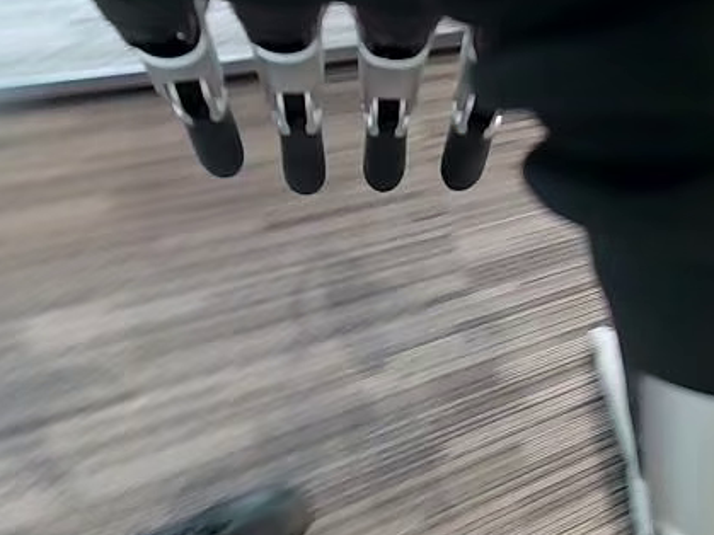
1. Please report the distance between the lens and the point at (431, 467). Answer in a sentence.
The point at (431, 467) has a depth from the camera of 59.5 centimeters.
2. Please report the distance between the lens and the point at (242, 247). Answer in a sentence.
The point at (242, 247) has a depth from the camera of 60.1 centimeters.
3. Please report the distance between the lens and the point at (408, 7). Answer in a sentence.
The point at (408, 7) has a depth from the camera of 7.5 centimeters.
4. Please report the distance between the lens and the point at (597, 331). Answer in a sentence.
The point at (597, 331) has a depth from the camera of 71.9 centimeters.
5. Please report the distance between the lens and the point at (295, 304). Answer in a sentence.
The point at (295, 304) has a depth from the camera of 60.3 centimeters.
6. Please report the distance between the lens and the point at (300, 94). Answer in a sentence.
The point at (300, 94) has a depth from the camera of 16.7 centimeters.
